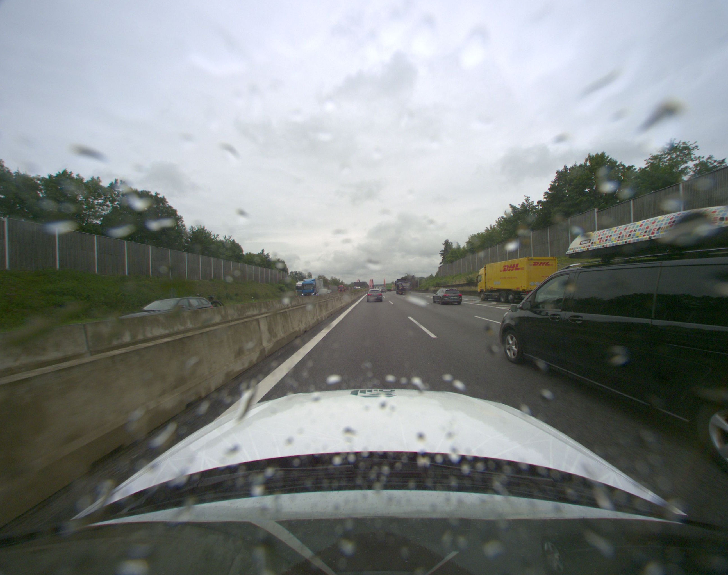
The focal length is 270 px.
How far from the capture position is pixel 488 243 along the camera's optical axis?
6191 centimetres

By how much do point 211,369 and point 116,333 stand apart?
193 inches

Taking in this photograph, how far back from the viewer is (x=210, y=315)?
10976 mm

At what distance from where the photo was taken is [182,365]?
3.58 m

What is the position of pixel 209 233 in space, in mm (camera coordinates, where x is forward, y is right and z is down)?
(59313, -34643, -11244)

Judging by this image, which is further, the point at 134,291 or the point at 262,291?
the point at 262,291

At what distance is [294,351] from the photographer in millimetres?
6456

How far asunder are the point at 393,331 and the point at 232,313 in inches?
313

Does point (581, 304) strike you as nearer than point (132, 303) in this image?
Yes

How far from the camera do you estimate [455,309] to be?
18.9 metres

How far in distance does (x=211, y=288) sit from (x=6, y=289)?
29100 millimetres

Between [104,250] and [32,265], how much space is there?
7.86 meters

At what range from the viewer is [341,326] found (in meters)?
10.8

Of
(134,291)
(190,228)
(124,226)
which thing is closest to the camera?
(134,291)

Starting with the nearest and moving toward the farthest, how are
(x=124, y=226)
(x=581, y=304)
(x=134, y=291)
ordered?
1. (x=581, y=304)
2. (x=134, y=291)
3. (x=124, y=226)

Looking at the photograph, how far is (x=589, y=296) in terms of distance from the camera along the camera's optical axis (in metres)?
3.70

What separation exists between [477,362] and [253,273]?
3148 inches

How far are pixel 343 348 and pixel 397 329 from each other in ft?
10.9

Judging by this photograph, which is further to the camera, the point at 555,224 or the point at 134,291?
the point at 555,224

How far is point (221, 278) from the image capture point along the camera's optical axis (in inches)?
2403

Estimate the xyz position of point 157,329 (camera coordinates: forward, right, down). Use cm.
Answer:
(829, -644, 131)

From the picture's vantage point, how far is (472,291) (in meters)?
48.5

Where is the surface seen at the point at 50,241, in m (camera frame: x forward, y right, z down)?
(28.76, -33.67, -4.58)
